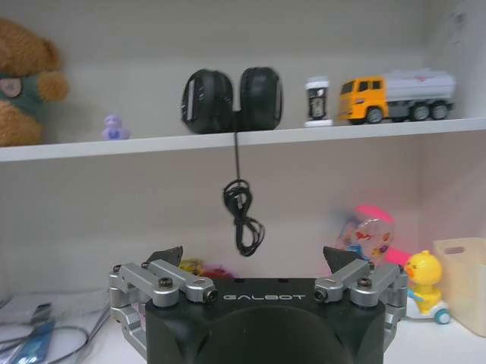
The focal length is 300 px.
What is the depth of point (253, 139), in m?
0.415
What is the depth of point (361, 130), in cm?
43.3
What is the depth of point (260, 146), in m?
0.655
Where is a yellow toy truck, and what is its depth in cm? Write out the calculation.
Position in the image: (399, 95)
Edge pixels: (340, 99), (452, 93)
Apparent span = sqrt((452 - 340)^2 + (99 - 93)^2) = 112 px
True span ≈ 21.1 cm
Distance = focal length * true span / apparent span = 300 * 21.1 / 112 = 56.5 cm
